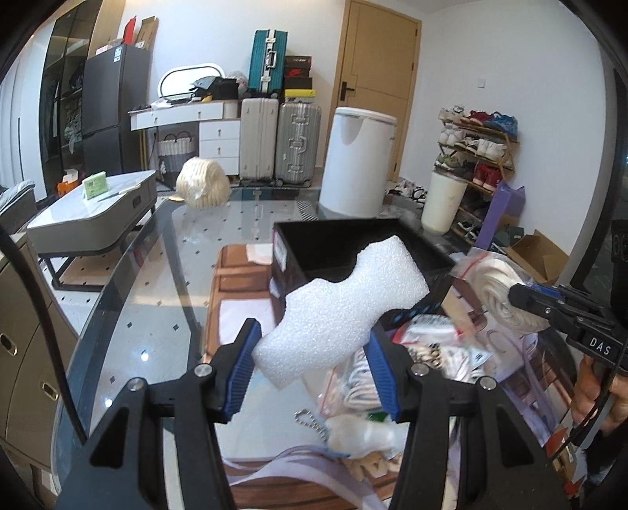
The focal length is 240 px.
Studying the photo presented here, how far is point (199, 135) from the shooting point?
1629mm

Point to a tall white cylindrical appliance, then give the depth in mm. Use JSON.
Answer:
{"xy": [359, 161], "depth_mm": 438}

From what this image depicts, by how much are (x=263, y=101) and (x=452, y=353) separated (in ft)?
6.547

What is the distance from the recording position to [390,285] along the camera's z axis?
0.377 ft

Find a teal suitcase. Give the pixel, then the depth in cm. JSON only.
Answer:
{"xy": [268, 63], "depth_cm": 139.5}

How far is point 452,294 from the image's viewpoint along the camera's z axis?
304 millimetres

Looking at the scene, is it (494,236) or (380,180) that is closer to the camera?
(380,180)

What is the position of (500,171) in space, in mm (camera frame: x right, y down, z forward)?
(1247, -593, 1160)

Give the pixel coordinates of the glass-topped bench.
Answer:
(165, 275)

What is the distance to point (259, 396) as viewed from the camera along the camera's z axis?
0.165 meters

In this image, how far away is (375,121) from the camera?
1.279 feet

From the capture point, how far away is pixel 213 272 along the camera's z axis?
0.949ft

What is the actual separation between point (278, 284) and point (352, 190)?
0.298 m

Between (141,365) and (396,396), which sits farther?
(141,365)

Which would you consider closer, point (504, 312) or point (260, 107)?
point (504, 312)

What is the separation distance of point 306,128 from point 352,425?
2.006 meters

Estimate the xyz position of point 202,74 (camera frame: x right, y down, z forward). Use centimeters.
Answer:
(-100.3, -170.2, 153.5)

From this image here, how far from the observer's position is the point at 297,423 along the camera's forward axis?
0.150m

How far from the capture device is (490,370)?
19.3 cm

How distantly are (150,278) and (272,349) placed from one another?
0.257 meters
